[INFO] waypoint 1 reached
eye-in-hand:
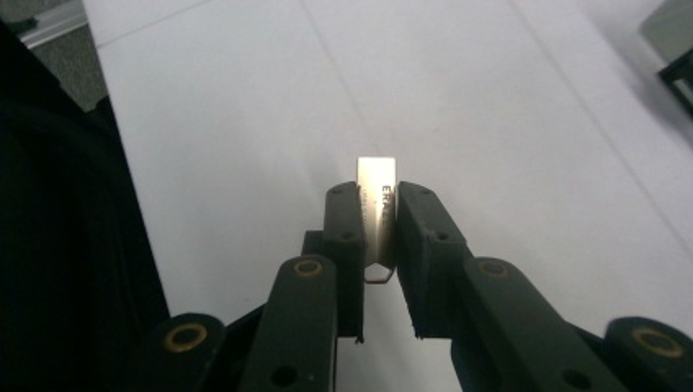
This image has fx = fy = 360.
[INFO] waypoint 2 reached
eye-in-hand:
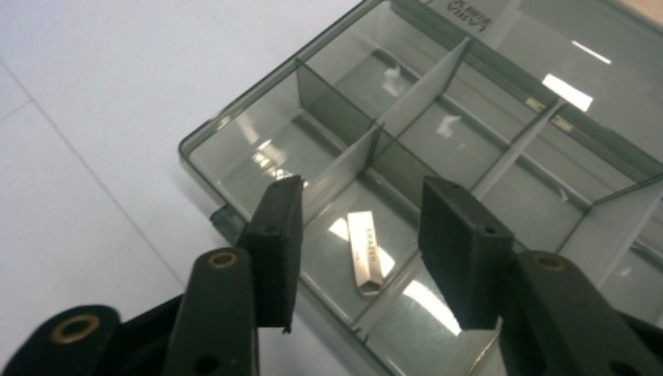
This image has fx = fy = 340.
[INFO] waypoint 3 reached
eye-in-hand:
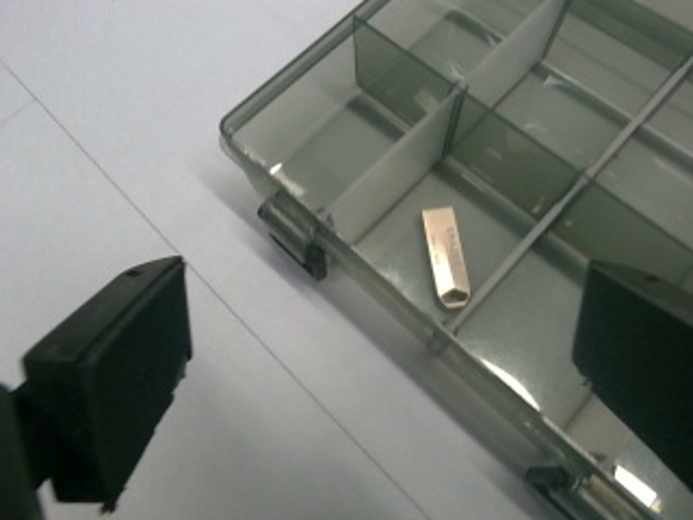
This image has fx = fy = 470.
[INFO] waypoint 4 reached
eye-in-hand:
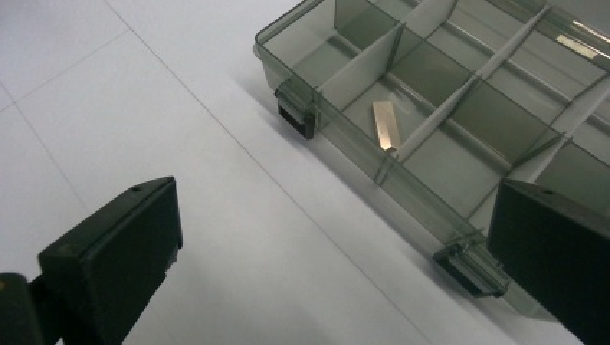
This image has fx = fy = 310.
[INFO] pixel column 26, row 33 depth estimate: 0.231 meters
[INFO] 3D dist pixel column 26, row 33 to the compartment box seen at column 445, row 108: 0.295 meters
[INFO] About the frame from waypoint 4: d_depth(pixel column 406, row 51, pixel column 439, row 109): 0.031 meters
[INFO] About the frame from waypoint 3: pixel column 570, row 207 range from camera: 0.153 meters
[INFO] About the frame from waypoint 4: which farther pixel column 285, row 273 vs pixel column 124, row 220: pixel column 285, row 273
